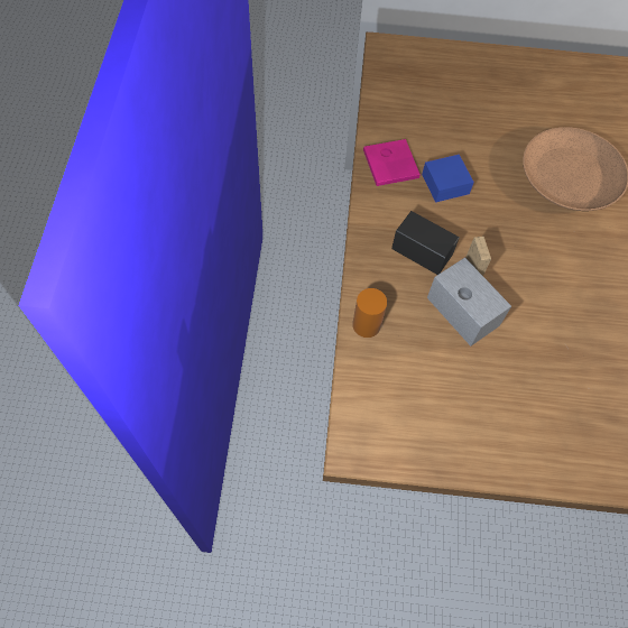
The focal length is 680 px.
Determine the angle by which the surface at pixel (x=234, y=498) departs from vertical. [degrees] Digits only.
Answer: 90
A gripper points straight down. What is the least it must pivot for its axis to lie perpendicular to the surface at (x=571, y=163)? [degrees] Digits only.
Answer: 0
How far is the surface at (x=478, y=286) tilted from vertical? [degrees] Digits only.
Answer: 90
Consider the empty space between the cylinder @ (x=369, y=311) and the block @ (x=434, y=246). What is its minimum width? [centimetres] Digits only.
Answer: 10
